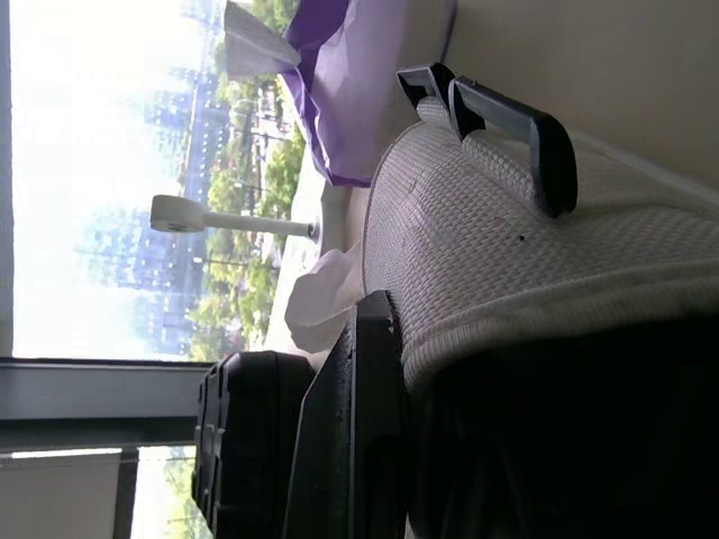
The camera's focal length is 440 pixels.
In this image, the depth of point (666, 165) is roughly one hundred nine millimetres.
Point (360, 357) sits sixty-six millimetres from the camera.
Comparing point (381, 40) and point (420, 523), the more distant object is point (381, 40).
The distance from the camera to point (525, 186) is seventy millimetres.
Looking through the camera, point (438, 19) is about two hundred twenty millimetres away.
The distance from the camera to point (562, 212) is sixty-six millimetres.
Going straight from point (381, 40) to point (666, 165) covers one hundred fifty-four millimetres.
